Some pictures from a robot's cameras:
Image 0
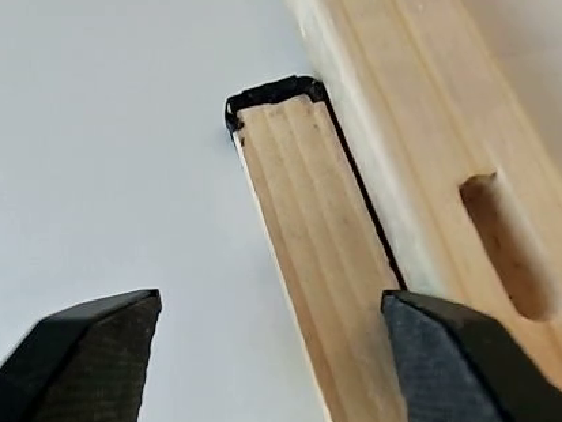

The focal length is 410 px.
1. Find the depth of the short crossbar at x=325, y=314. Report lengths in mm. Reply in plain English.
I'd say 106 mm.
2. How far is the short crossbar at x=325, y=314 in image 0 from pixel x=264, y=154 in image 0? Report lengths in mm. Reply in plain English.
About 51 mm, straight-line.
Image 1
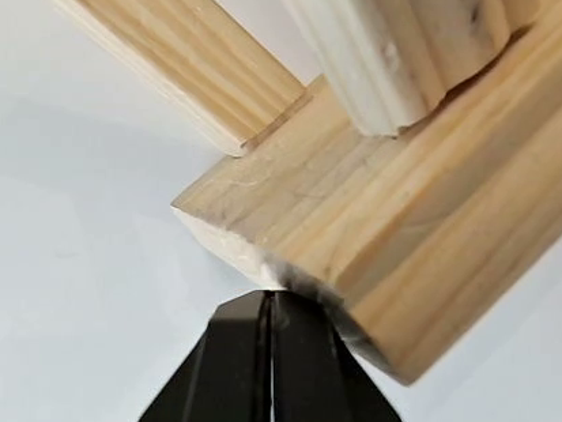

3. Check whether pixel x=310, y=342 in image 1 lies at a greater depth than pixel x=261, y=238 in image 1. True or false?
false
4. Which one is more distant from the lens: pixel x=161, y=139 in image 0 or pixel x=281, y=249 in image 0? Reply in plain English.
That would be pixel x=161, y=139 in image 0.
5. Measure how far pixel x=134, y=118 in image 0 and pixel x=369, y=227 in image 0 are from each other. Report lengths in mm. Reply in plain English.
The distance is about 93 mm.
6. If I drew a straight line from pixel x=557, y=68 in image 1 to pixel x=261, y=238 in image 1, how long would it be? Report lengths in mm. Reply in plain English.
Estimated: 62 mm.
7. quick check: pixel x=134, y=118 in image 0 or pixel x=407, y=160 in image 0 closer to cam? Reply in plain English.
That would be pixel x=407, y=160 in image 0.
